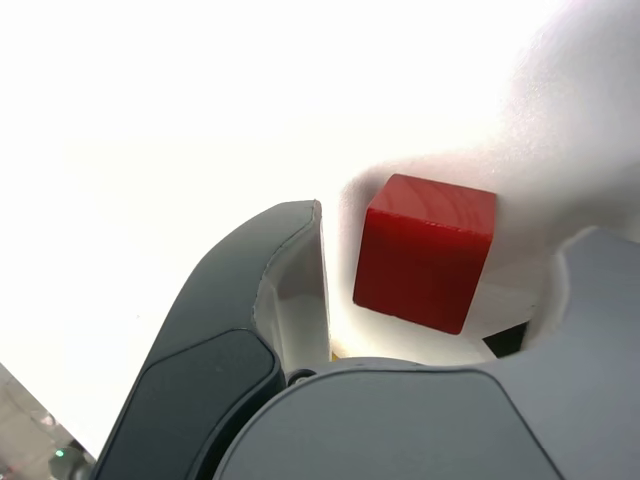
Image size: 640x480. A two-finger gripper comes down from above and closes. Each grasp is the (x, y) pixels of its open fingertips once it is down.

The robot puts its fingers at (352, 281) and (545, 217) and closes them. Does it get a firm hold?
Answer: Yes

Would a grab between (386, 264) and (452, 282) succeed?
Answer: No

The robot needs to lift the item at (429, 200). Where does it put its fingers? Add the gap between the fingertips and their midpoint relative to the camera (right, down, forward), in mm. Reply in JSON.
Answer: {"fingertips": [[354, 219], [511, 257]], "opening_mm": 62, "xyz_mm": [45, -1, 156]}

